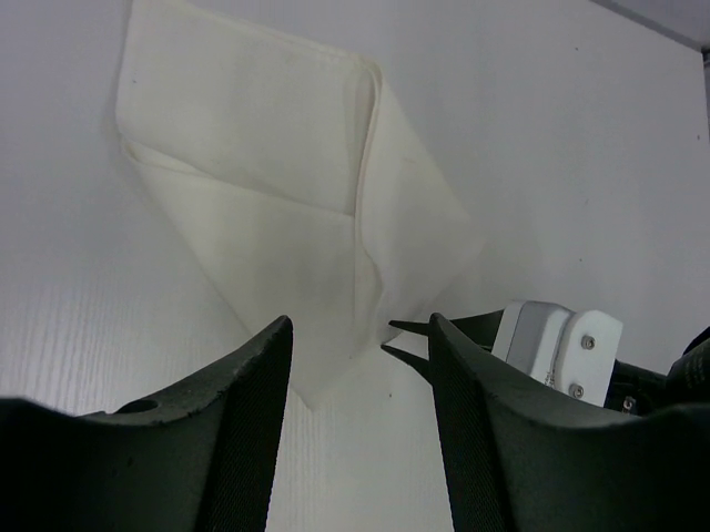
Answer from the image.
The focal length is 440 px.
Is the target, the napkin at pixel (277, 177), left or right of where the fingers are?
left
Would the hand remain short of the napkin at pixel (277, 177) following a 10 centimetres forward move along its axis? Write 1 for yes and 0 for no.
1
